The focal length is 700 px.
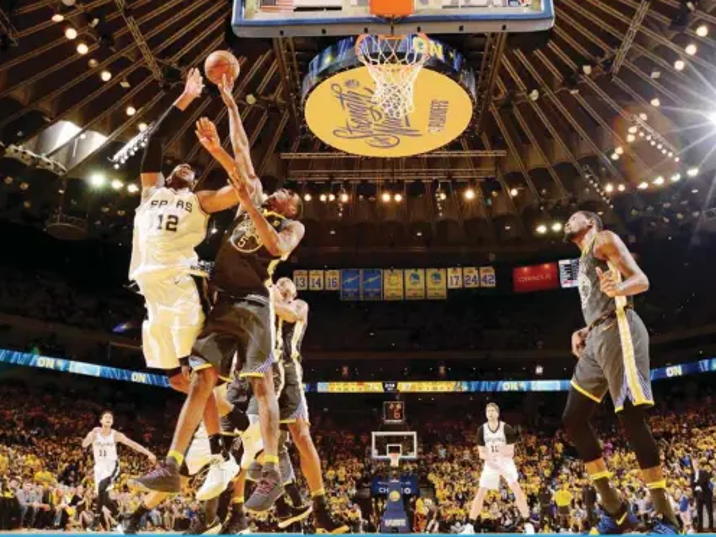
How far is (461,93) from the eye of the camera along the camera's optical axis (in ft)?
39.7

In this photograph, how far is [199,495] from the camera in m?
5.55

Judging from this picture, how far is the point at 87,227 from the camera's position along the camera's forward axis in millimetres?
21112

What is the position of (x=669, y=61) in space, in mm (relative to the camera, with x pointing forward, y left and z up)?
(14428, -6546, 4358)

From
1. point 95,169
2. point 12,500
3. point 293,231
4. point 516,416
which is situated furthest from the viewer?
point 516,416

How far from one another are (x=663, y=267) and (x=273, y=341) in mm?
26936

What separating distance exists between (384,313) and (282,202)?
2610cm

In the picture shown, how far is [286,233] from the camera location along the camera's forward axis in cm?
537

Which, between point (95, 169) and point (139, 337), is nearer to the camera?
point (95, 169)

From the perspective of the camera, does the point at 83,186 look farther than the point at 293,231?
Yes

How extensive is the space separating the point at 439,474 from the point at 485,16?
845 inches

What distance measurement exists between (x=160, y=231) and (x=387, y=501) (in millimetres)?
20502

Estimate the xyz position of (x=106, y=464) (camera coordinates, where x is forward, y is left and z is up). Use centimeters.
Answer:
(1058, 377, -293)

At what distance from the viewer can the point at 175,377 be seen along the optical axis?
5.21 meters

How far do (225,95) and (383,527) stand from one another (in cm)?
1818

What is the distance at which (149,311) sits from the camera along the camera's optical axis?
5061 mm

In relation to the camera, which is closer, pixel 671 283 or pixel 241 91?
pixel 241 91

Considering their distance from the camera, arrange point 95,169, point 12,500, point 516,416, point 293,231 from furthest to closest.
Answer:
point 516,416
point 95,169
point 12,500
point 293,231

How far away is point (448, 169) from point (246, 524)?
1487 centimetres

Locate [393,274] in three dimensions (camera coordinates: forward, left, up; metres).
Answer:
(29.75, -1.52, -0.28)

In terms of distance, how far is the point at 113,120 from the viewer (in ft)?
56.0

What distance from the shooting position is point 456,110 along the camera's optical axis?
1263 cm

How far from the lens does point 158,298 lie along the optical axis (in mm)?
4983
